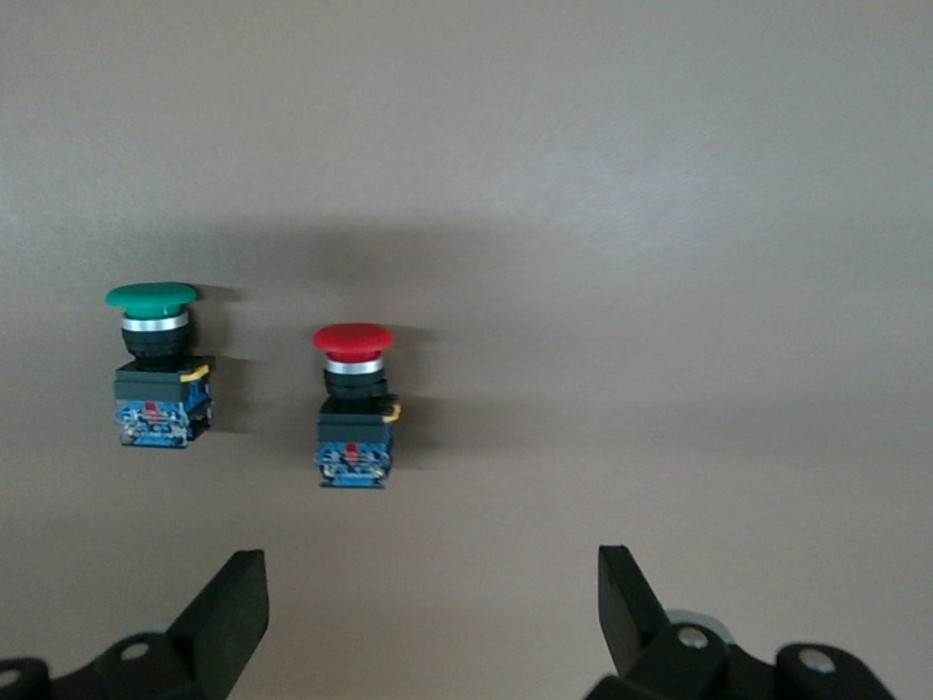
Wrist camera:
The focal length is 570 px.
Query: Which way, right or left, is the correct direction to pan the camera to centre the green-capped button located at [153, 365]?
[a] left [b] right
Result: [a]
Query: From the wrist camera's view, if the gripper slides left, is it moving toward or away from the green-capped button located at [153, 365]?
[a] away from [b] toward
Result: [b]
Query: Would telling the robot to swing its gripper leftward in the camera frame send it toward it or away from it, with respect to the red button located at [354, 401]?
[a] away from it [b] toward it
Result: [b]
